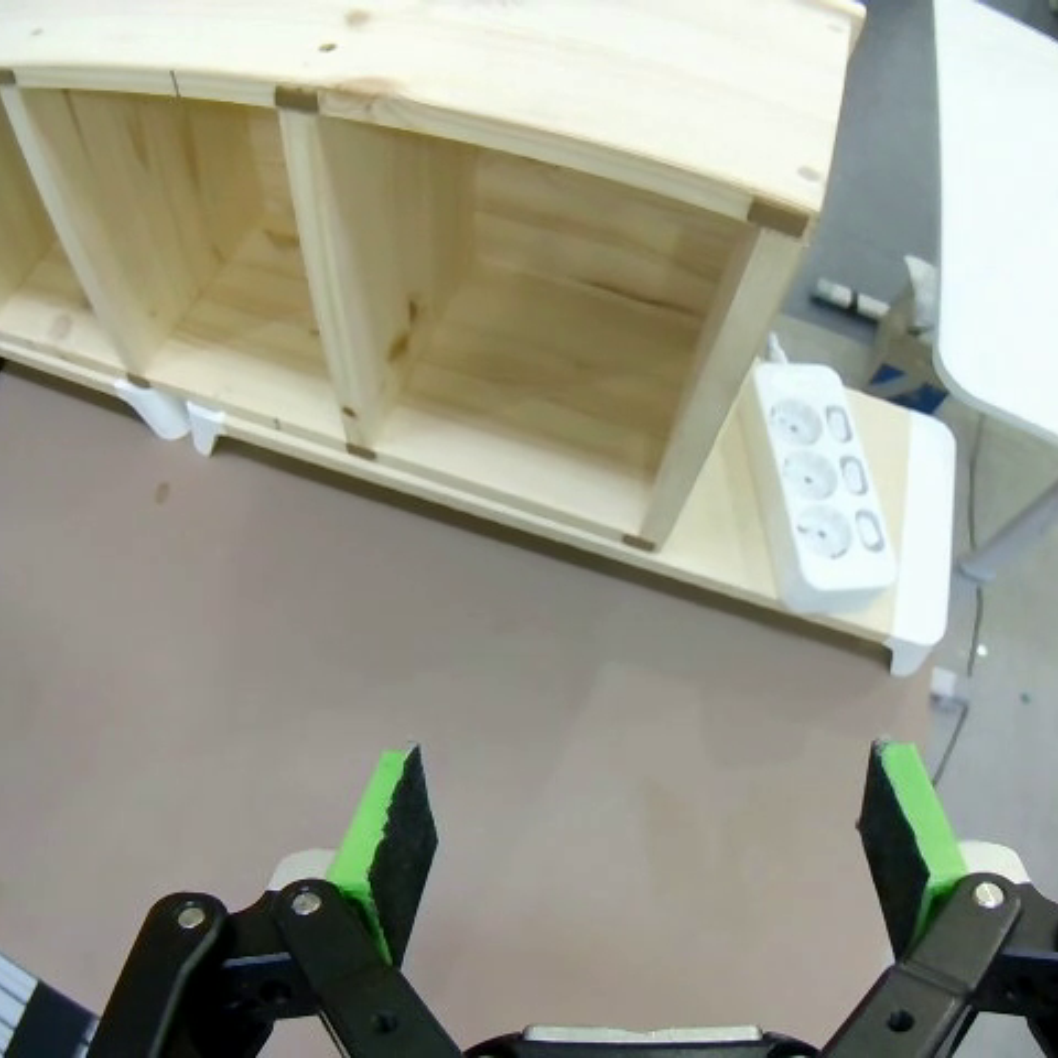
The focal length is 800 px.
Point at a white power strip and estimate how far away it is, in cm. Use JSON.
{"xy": [829, 541], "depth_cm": 49.7}
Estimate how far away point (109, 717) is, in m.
0.450
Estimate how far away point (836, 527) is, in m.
0.503
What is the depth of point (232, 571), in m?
0.510
